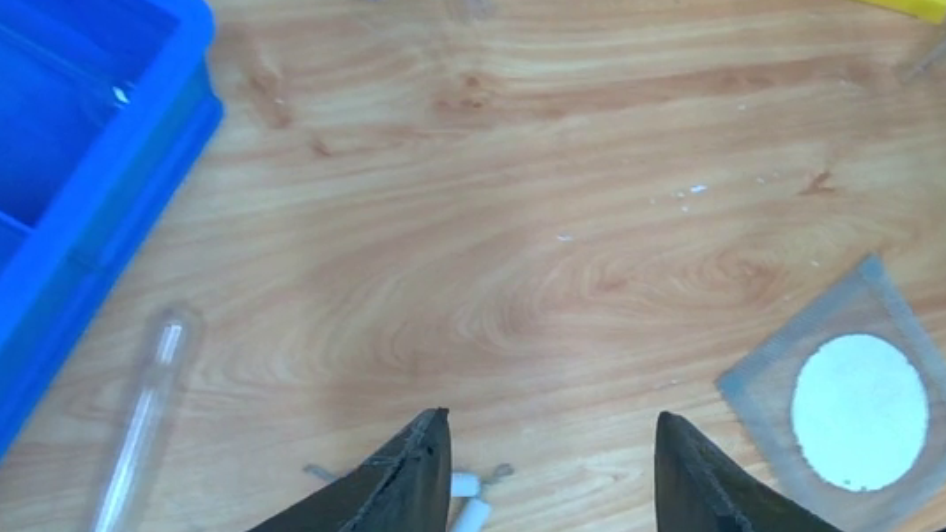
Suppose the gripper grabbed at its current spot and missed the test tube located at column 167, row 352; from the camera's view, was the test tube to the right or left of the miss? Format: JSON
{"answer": "left"}
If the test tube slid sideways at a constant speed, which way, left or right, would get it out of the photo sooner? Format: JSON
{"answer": "left"}
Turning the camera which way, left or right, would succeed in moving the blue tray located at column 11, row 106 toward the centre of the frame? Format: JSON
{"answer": "left"}
